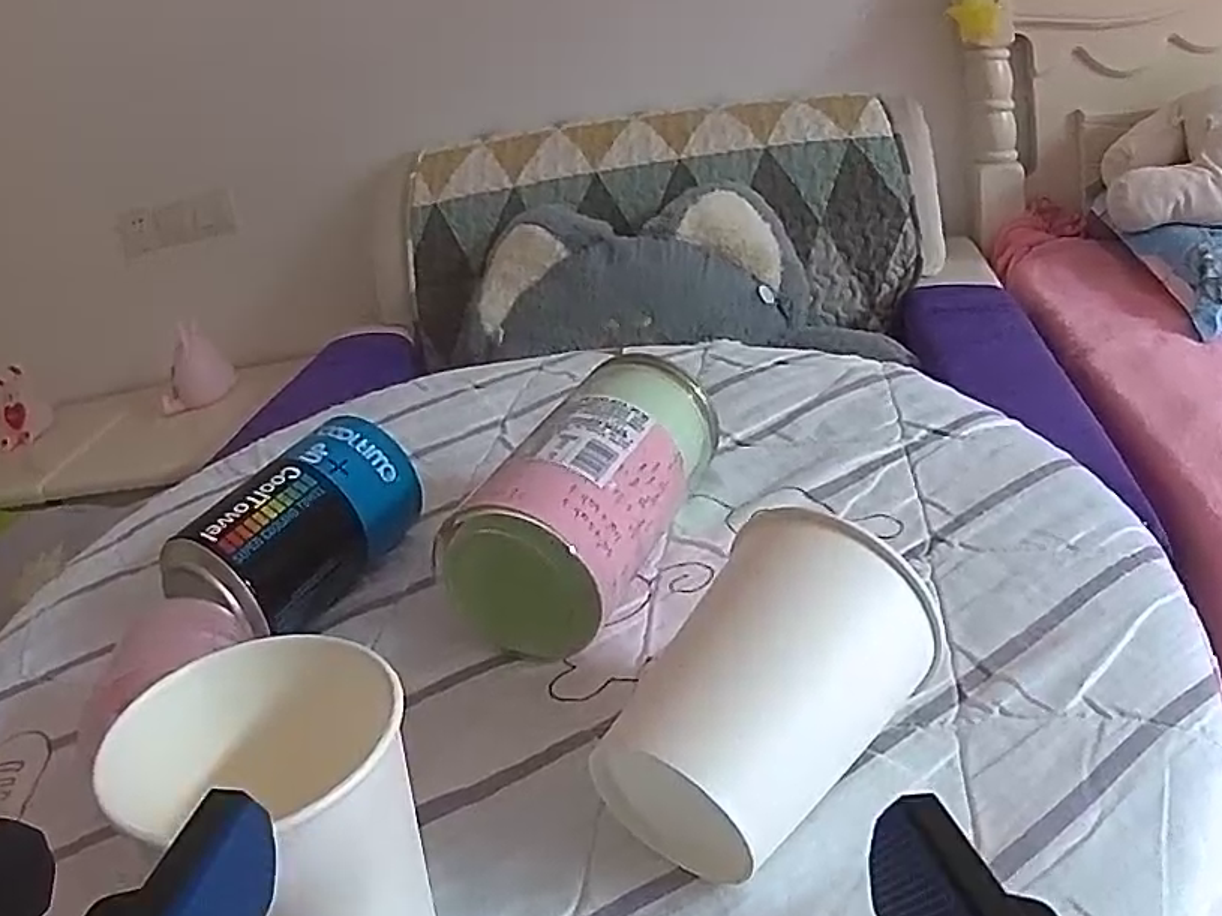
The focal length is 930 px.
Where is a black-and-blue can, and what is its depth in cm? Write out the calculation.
Location: (281, 549)
Opposite edges: (252, 482), (342, 592)
Size in pixels = √((342 - 252)² + (592 - 482)²) = 142 px
Actual size ≈ 6.0 cm
Distance from the camera = focal length · actual size / size in pixels = 930 · 6.0 / 142 = 39.3 cm
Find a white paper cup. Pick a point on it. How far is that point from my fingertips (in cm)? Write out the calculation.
Where the fingertips would meet: pixel (575, 821), depth ≈ 12.9 cm
White paper cup: pixel (813, 630), depth ≈ 23.5 cm
Forward = object depth - fingertip depth = 23.5 - 12.9 = 10.6 cm
Right of the fingertips ≈ 6.3 cm
Down from the fingertips ≈ -2.0 cm
Distance = √(forward² + right² + down²) = √(10.6² + 6.3² + (-2.0)²) = 12.5 cm
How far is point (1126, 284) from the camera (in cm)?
94.7
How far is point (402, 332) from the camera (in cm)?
124.2
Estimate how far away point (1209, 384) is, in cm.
71.6
